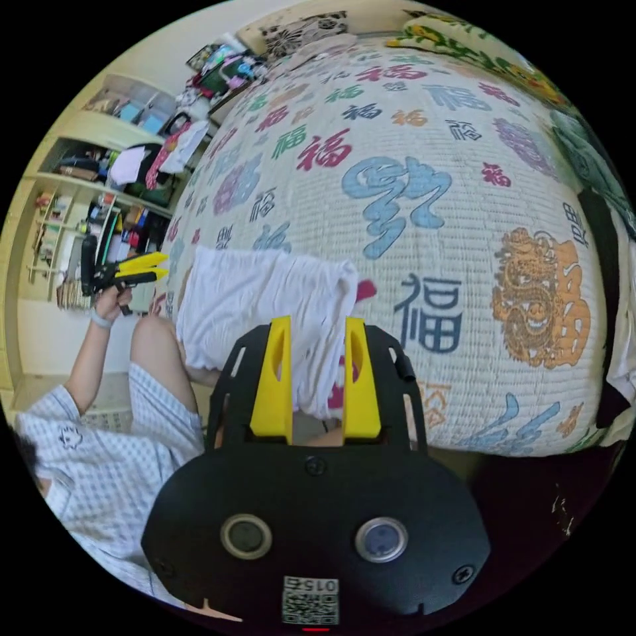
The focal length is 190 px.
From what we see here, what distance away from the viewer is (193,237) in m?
0.383

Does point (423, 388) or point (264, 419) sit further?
point (423, 388)

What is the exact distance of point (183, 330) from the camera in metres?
0.357

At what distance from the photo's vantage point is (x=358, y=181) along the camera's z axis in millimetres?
193

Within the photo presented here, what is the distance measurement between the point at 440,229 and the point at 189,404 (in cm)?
57.1

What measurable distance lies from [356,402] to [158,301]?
0.659 meters

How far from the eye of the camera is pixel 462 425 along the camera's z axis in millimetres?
134

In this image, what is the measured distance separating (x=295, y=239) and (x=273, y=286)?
0.068 metres

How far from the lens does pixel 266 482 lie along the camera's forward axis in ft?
0.129

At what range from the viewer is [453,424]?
13.9cm

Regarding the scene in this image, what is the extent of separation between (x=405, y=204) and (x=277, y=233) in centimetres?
17.2

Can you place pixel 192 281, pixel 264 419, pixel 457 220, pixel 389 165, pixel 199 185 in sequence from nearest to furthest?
pixel 264 419 → pixel 457 220 → pixel 389 165 → pixel 192 281 → pixel 199 185

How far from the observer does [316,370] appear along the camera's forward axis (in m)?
0.198

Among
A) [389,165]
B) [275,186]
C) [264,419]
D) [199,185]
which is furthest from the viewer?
[199,185]

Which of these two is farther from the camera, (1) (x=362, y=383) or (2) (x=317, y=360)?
(2) (x=317, y=360)

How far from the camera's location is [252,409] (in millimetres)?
64

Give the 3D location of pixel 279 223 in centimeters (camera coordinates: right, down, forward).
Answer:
(-5.7, -14.3, 24.3)

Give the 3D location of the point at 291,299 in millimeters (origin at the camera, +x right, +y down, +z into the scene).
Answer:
(-34, -28, 222)

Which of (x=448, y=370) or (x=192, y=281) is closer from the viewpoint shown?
(x=448, y=370)

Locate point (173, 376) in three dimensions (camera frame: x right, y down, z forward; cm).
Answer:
(-35.2, 13.0, 35.9)

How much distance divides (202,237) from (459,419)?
0.548 m

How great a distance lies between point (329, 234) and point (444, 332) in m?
0.165

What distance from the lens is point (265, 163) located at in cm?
27.9
